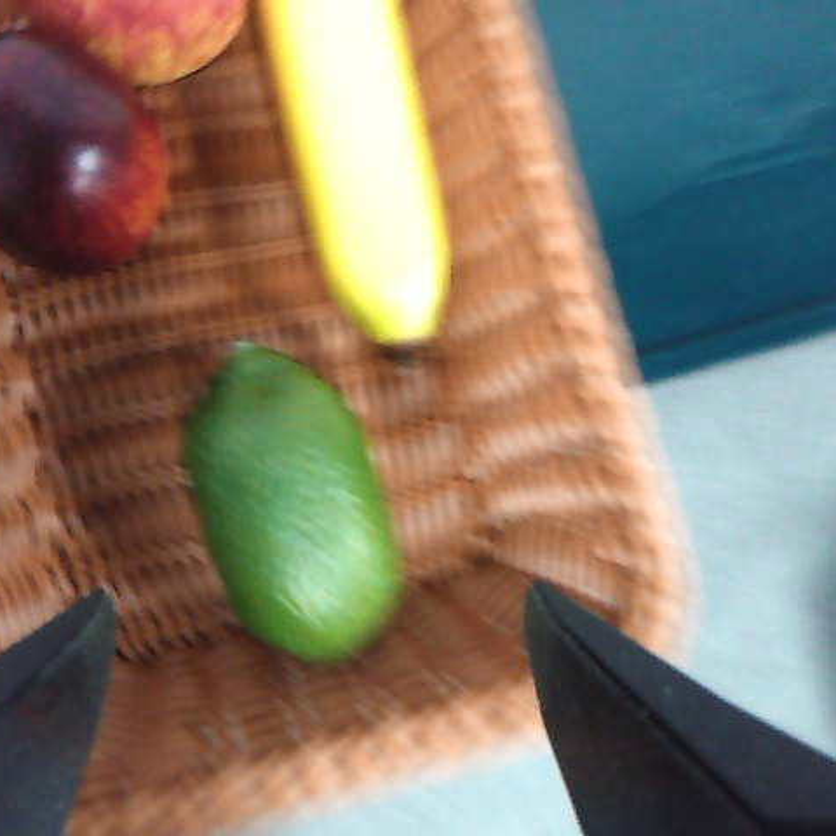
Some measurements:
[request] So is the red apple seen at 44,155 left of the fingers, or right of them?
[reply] Left
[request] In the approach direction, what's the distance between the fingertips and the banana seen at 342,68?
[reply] 14.8 centimetres
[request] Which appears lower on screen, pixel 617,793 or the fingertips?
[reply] Pixel 617,793
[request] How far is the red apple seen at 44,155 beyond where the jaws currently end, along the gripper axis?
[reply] 10.3 centimetres
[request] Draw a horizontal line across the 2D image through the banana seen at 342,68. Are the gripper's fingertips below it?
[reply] Yes
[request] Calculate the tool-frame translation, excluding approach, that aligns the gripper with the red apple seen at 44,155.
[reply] Left: 7.0 centimetres, up: 6.3 centimetres
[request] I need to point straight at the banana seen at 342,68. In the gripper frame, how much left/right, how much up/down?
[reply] Right: 0.5 centimetres, up: 8.6 centimetres
